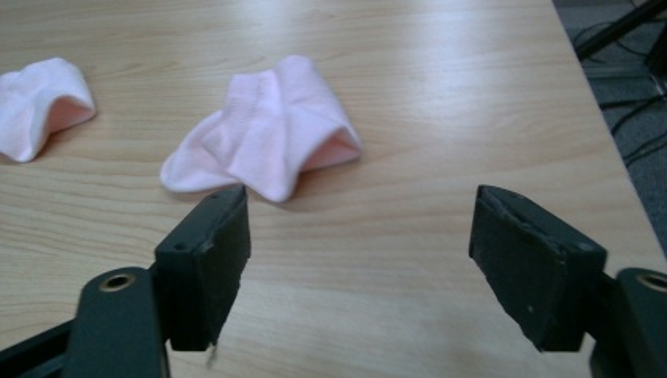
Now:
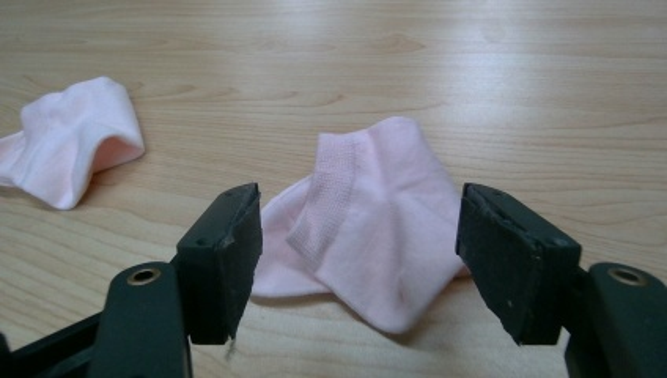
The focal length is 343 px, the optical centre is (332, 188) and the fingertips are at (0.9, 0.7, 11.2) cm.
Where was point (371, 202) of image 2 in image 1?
[270, 115]
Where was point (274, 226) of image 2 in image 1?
[195, 143]
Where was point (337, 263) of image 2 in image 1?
[243, 160]
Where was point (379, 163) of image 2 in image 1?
[279, 89]
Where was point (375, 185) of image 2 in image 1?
[274, 103]
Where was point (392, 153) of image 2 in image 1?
[288, 81]
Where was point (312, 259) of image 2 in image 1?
[223, 158]
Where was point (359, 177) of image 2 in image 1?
[262, 99]
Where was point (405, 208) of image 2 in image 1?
[294, 115]
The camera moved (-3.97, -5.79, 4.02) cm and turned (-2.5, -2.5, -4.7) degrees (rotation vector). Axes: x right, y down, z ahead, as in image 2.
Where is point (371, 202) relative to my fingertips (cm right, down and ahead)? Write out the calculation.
Same point in image 1: (270, 115)
Lens distortion: small
Corrected for the turn = (270, 115) rotated by (2.5, 2.5, 4.7) degrees = (292, 95)
Parallax in y = 95 - 202 = -107 px
Pixels from centre = 95 - 188 = -93 px
Depth = (focal length * move down - pixels from centre * move ahead) / parallax = (343 * (-5.79) - (-93) * 4.02) / (-107) = (-1985.97 - (-373.86)) / (-107) = -1612.11 / (-107) = 15.1 cm
Right of the camera = (x - centre x) * depth / focal length = (371 - 332) * 15.1 / 343 = 1.7 cm
Down from the camera = (y - centre y) * depth / focal length = (202 - 188) * 15.1 / 343 = 0.6 cm
Offset = (right, down, depth) - fingertips = (1.7, 0.6, 15.1) - (0.9, 0.7, 11.2) = (0.8, -0.1, 3.9) cm
Would closing now pinch that exact spot? no
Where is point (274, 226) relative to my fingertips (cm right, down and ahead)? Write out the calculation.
Same point in image 1: (195, 143)
Lens distortion: small
Corrected for the turn = (195, 143) rotated by (2.5, 2.5, 4.7) degrees = (216, 118)
Parallax in y = 118 - 226 = -108 px
Pixels from centre = 118 - 188 = -70 px
Depth = (focal length * move down - pixels from centre * move ahead) / parallax = (343 * (-5.79) - (-70) * 4.02) / (-108) = (-1985.97 - (-281.4)) / (-108) = -1704.57 / (-108) = 15.8 cm
Right of the camera = (x - centre x) * depth / focal length = (274 - 332) * 15.8 / 343 = -2.7 cm
Down from the camera = (y - centre y) * depth / focal length = (226 - 188) * 15.8 / 343 = 1.8 cm
Offset = (right, down, depth) - fingertips = (-2.7, 1.8, 15.8) - (0.9, 0.7, 11.2) = (-3.6, 1.1, 4.6) cm
Would closing now pinch that exact spot? no
